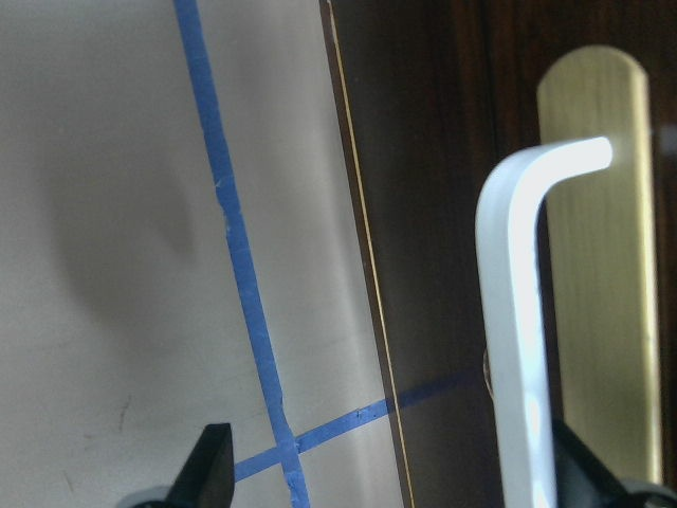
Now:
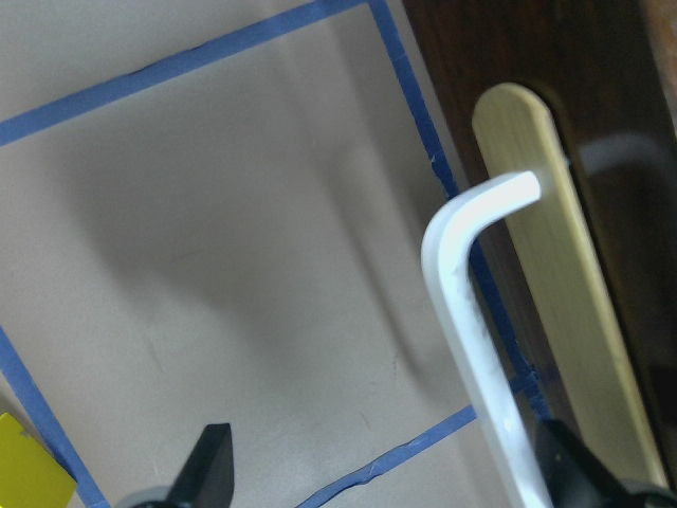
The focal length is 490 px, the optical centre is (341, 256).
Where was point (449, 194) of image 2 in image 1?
[231, 227]
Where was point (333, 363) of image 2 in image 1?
[36, 405]
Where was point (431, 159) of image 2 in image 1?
[216, 183]
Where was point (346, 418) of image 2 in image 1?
[41, 475]
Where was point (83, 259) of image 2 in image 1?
out of view
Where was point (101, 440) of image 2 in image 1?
out of view
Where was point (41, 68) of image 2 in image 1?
out of view
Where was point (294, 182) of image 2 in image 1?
[23, 171]
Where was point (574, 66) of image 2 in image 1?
moved
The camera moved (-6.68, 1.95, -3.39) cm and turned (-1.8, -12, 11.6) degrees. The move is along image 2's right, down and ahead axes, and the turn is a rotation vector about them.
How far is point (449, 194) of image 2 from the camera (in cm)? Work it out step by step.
Same point in image 1: (231, 227)
Lens distortion: small
Without the rotation = (231, 227) rotated by (1.8, 12, -11.6) degrees = (330, 224)
Parallax in x = 330 - 449 = -119 px
Pixels from centre = 330 - 341 = -11 px
Depth = (focal length * move right - pixels from centre * move ahead) / parallax = (490 * (-6.68) - (-11) * (-3.39)) / (-119) = (-3273.2 - 37.29) / (-119) = -3310.49 / (-119) = 27.8 cm
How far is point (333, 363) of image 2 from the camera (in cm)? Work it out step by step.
Same point in image 1: (36, 405)
Lens distortion: small
Without the rotation = (36, 405) rotated by (1.8, 12, -11.6) degrees = (195, 418)
Parallax in x = 195 - 333 = -138 px
Pixels from centre = 195 - 341 = -146 px
Depth = (focal length * move right - pixels from centre * move ahead) / parallax = (490 * (-6.68) - (-146) * (-3.39)) / (-138) = (-3273.2 - 494.94) / (-138) = -3768.14 / (-138) = 27.3 cm
